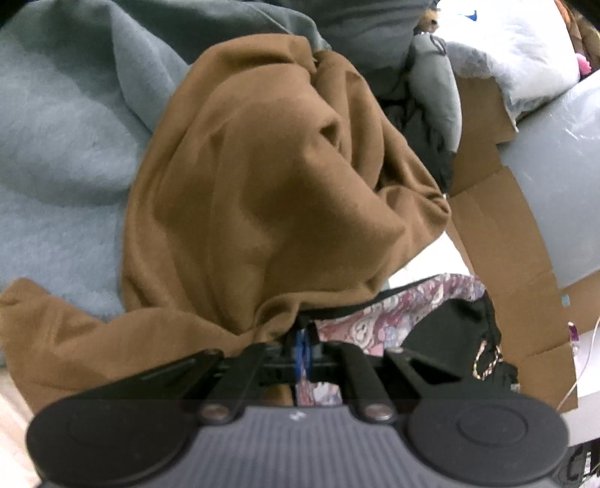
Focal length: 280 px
> is the spot at pixel (x=348, y=351) further away than 130 millimetres from cam
Yes or no?
No.
> Need depth of the crumpled brown garment at (x=262, y=180) from the camera.
109 millimetres.
> I need to know if the spot at pixel (x=105, y=163) is closer than 200 millimetres to the camera. Yes or no?
Yes.
> Give the depth of the bear-print garment at (x=375, y=319) relative to the camera.
226 millimetres.
> Which is farther from the spot the photo was taken from, the cardboard box at (x=506, y=233) or the spot at pixel (x=203, y=63)?
The cardboard box at (x=506, y=233).
> Distance between the bear-print garment at (x=375, y=319) and the cardboard box at (x=506, y=233) please
585 millimetres.
